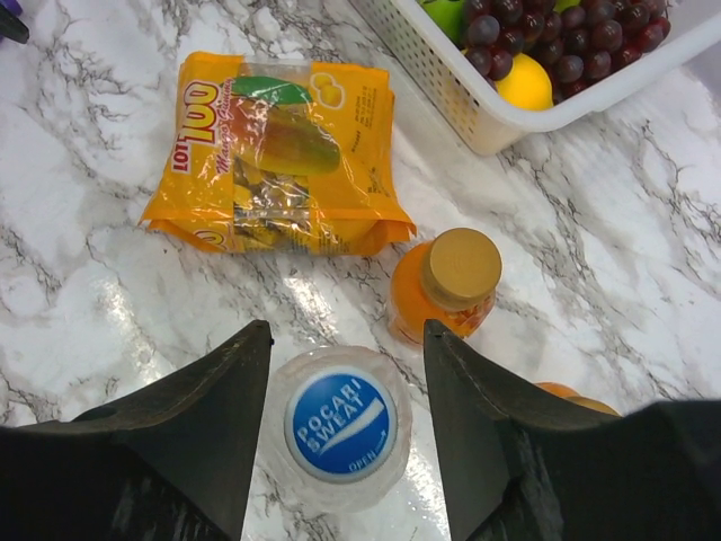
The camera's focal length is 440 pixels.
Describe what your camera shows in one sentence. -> Two dark gripper fingers are on either side of a bottle with a blue and white cap on a marbled surface, with a yellow candy bag, gold-capped orange bottles and a white basket of fruit nearby.
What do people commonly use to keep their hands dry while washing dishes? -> Rubber gloves
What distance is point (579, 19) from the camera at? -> Roughly 34.8 cm.
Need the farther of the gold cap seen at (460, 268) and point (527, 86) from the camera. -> Point (527, 86).
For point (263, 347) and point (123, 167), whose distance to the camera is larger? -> Point (123, 167).
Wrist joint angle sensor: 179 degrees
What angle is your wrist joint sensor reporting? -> 179 degrees
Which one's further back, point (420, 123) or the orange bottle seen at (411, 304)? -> Point (420, 123).
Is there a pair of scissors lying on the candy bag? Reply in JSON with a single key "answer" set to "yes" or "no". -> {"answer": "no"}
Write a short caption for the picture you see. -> A gripper over drinks and snacks on a marbled tabletop.
